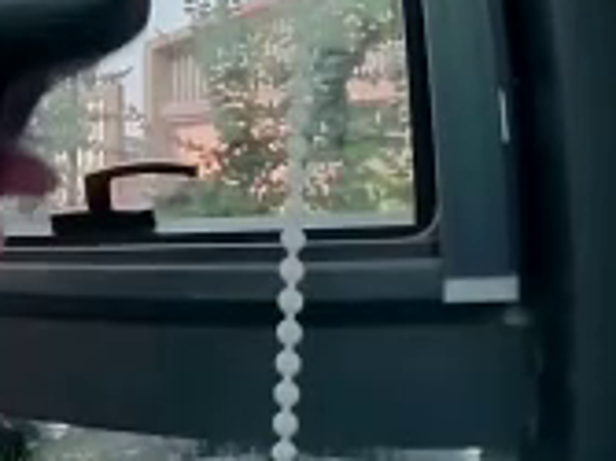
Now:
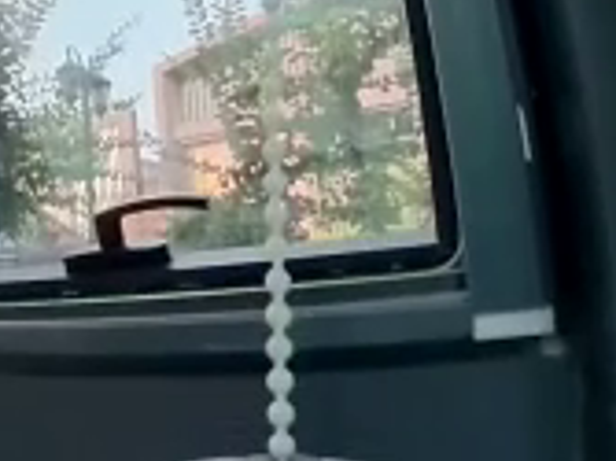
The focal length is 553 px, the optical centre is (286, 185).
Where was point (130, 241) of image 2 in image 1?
[118, 203]
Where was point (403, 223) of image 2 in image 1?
[381, 210]
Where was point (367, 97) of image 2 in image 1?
[356, 89]
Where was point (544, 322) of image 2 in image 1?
[509, 290]
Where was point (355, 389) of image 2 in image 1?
[328, 344]
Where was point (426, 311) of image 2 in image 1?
[400, 273]
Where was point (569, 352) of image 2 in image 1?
[531, 321]
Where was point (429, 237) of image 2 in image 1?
[406, 216]
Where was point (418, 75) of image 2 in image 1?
[408, 65]
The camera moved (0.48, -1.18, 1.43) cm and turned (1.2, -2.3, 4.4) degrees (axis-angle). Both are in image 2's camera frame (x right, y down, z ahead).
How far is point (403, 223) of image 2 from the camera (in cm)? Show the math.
Same point in image 1: (381, 210)
Lens distortion: small
With the camera's turn undone = (381, 210) rotated by (-1.2, 2.3, -4.4) degrees = (406, 214)
Disparity in y = 214 - 223 = -9 px, too small to triangulate
Depth ≈ 46.1 cm
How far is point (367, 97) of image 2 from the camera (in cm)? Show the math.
Same point in image 1: (356, 89)
Lens distortion: small
With the camera's turn undone = (356, 89) rotated by (-1.2, 2.3, -4.4) degrees = (371, 94)
Disparity in x = 371 - 367 = 4 px, too small to triangulate
Depth ≈ 45.2 cm
